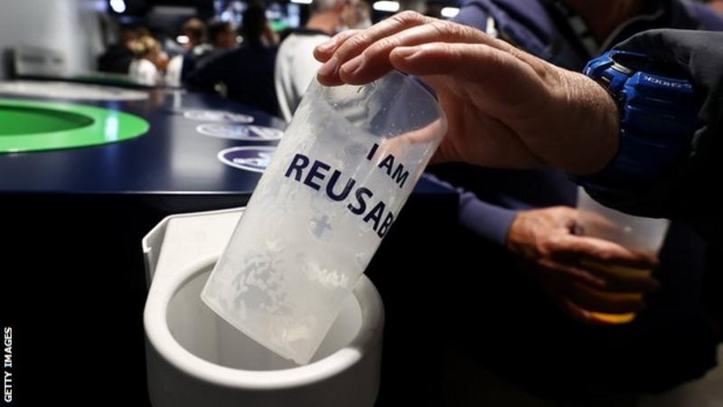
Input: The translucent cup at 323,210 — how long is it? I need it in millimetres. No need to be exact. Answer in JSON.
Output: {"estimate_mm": 134}
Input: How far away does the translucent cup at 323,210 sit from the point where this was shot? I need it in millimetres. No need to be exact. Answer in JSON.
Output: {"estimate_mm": 257}
